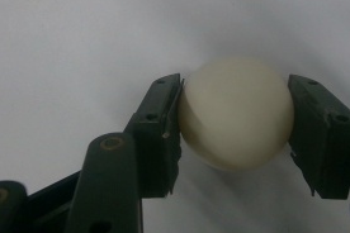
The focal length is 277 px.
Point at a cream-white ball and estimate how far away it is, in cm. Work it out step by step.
Position in the image: (236, 113)
Opposite edges: (179, 113), (293, 113)
Size in pixels = 293 - 179 = 114 px
True size ~ 3.8 cm
Distance from the camera = focal length * true size / size in pixels = 277 * 3.8 / 114 = 9.2 cm
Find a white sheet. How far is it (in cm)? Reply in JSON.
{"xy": [65, 6], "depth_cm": 12.6}
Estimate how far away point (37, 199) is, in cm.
6.4
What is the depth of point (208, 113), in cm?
8.6
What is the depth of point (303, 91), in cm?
9.0
